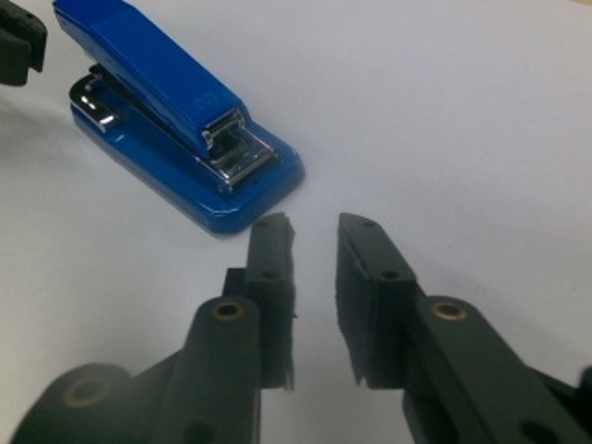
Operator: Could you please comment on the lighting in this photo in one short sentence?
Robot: The lighting is rather dim and soft, with the pale surface looking greyish.
Operator: Depth estimate for the spot at x=546, y=200, please. Use cm.
Robot: That's 15.8 centimeters.
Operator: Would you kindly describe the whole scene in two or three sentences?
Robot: A blue stapler with shiny metal parts lies on a plain, pale surface towards the upper left. The two dark jaws of a gripper reach in from the bottom of the photo, with a gap between them. Part of another dark object is visible at the top left edge.
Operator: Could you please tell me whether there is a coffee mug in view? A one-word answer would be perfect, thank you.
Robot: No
